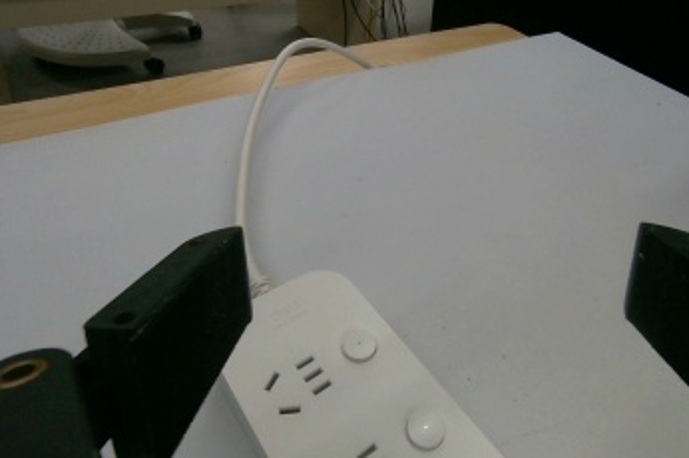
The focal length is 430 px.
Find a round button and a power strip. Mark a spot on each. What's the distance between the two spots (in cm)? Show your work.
Round button: pixel (427, 425), depth ≈ 16.0 cm
Power strip: pixel (339, 395), depth ≈ 16.5 cm
Difference across the image ≈ 3.4 cm
Depth difference = 16.5 - 16.0 = 0.5 cm
Total distance = sqrt(difference across the image^2 + depth difference^2) = sqrt(3.4^2 + 0.5^2) = 3.4 cm
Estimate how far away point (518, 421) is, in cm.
19.6
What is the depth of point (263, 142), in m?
0.321
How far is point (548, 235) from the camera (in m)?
0.286
